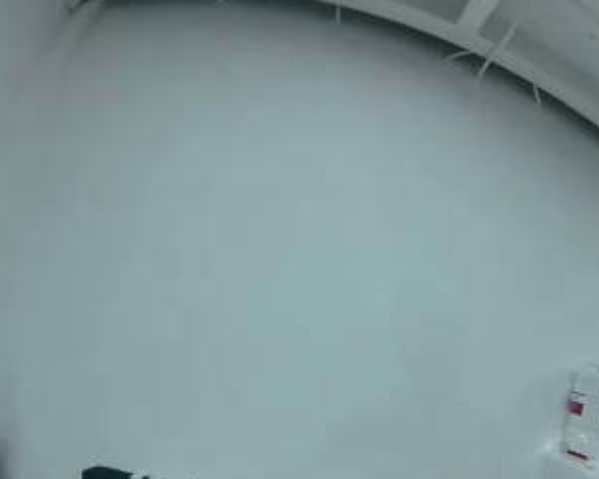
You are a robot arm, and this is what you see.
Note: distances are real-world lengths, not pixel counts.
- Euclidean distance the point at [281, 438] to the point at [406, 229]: 90.6 centimetres.
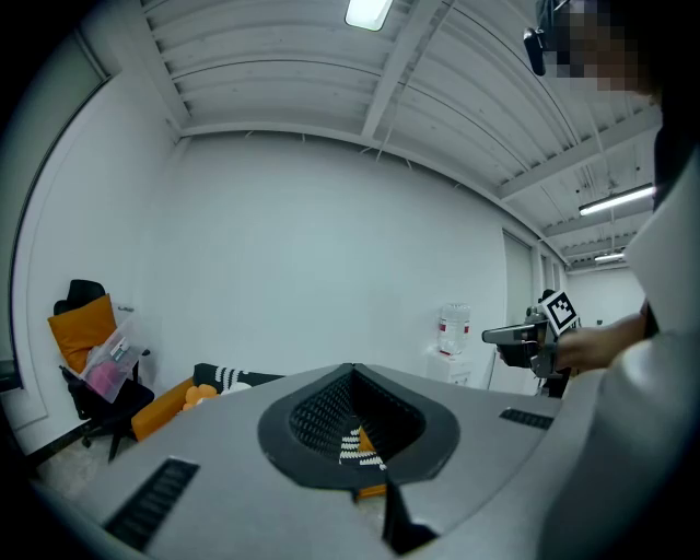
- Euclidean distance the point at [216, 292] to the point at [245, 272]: 28.0 centimetres.
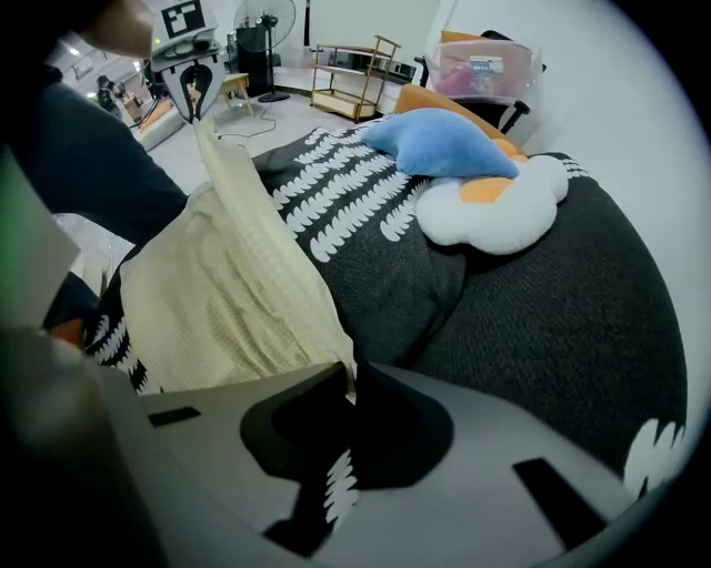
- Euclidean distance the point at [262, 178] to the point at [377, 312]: 35.3 centimetres.
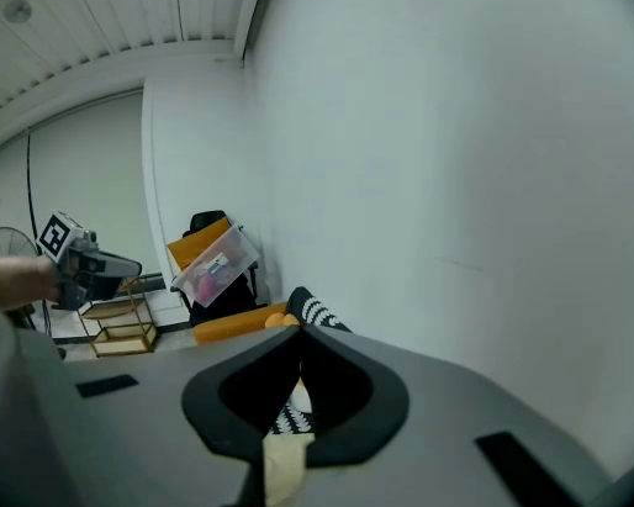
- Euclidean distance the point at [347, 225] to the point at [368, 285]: 20.5 centimetres.
